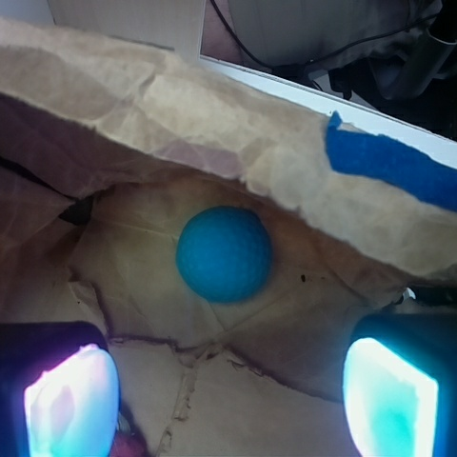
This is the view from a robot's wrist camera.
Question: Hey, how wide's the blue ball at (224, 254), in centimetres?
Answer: 3.9 cm

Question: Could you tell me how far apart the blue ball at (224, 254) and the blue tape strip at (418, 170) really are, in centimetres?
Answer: 7.8 cm

